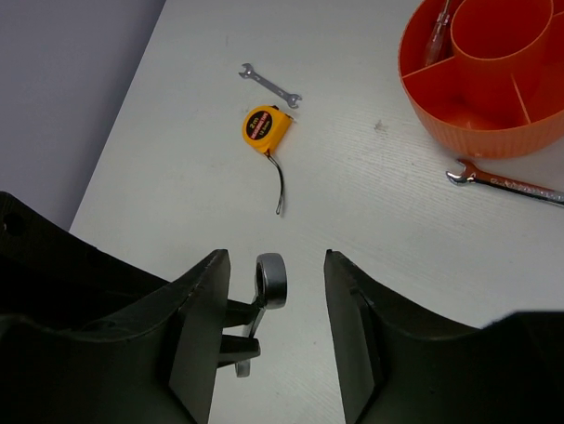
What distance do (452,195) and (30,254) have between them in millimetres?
346

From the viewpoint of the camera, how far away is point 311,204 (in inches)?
16.93

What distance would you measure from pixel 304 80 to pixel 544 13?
10.58 inches

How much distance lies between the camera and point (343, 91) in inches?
17.21

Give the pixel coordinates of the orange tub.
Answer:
(488,143)

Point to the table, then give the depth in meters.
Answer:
[372,227], 0.390 meters

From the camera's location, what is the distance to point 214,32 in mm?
571

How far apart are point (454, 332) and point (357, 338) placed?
26 millimetres

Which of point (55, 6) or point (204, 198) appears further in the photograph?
point (55, 6)

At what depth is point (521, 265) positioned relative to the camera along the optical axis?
0.319 meters

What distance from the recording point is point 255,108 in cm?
47.4

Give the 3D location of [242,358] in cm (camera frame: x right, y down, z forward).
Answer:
(-1.8, 6.8, 17.1)

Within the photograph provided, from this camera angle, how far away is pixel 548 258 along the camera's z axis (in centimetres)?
31.0

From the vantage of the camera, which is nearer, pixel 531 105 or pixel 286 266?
pixel 531 105

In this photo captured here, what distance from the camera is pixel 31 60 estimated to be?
0.561 meters

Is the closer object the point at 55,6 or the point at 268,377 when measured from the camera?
the point at 268,377

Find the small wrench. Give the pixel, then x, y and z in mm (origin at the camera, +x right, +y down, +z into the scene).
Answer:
[270, 86], at (-15, -169, 491)

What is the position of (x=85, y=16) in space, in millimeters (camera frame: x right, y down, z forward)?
(-328, -328, 596)

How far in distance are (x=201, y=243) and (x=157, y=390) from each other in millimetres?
447

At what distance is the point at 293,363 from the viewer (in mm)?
405
